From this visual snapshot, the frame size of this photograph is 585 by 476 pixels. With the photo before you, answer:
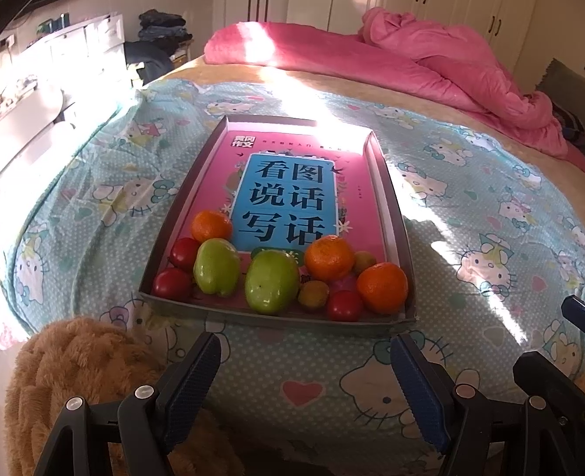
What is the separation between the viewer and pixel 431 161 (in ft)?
1.372

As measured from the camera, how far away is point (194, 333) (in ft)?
0.676

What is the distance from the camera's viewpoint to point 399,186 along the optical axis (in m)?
0.352

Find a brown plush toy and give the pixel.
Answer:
(73, 372)

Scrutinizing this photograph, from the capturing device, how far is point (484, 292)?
24.9 cm

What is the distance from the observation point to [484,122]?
67.2 centimetres

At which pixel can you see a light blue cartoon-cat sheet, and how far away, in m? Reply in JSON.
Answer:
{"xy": [489, 228], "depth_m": 0.319}

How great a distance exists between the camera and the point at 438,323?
0.723 ft

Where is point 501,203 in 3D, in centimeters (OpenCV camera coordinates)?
(35.9, -7.0, 36.4)

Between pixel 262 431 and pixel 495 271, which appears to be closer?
pixel 262 431

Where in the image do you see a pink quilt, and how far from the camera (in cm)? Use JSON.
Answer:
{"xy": [445, 65], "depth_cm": 66.2}

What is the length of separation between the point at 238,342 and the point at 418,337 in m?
0.158

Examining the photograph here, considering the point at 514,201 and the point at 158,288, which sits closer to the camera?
the point at 158,288

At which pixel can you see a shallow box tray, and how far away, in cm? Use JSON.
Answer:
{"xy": [390, 193], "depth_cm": 28.8}

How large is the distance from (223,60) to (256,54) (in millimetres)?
115

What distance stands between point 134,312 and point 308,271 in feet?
0.520

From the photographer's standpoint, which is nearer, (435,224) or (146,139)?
(435,224)

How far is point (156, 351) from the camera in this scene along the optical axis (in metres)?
0.191

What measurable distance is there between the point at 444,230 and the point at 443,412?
11.53 inches

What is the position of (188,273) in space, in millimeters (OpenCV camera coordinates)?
(-90, 29, 218)

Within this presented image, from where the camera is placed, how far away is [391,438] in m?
0.169
